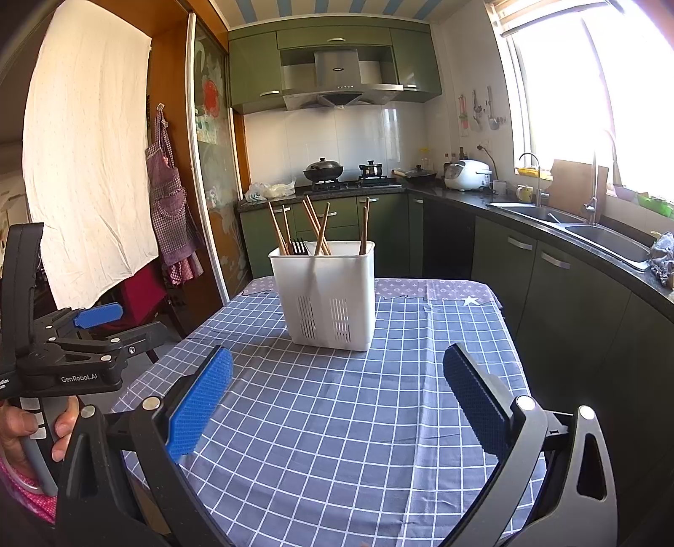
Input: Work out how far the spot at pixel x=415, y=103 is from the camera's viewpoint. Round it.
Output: about 2.0 meters
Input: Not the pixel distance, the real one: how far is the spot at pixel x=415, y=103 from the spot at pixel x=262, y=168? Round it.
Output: about 1.6 meters
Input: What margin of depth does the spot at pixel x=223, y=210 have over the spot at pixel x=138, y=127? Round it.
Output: about 0.6 meters
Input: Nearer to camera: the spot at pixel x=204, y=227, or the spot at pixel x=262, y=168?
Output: the spot at pixel x=204, y=227
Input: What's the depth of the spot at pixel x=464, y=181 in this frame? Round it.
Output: about 1.5 meters
